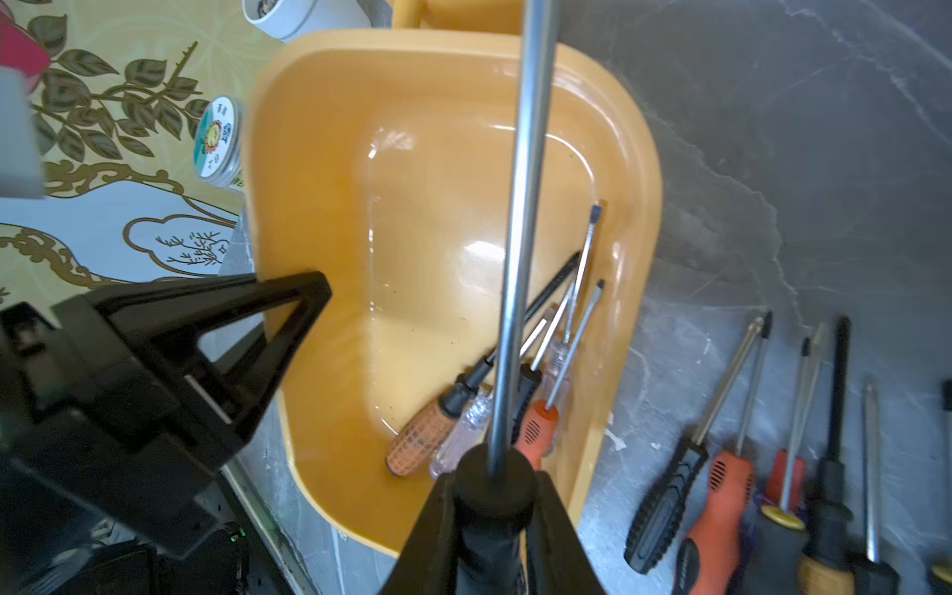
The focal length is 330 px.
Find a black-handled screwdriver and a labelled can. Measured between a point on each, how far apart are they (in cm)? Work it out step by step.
Black-handled screwdriver: at (656, 523), depth ≈ 17.8 cm
Labelled can: at (216, 155), depth ≈ 31.2 cm
Gap across the image ≈ 41.6 cm
Depth gap = 31.2 − 17.8 = 13.4 cm
Straight-line distance = √(gap across the image² + depth gap²) = √(41.6² + 13.4²) = 43.7 cm
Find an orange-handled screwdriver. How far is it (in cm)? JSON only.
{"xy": [540, 422], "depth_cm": 18.8}
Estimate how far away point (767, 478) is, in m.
0.170
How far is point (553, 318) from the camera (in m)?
0.194
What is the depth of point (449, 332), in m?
0.222
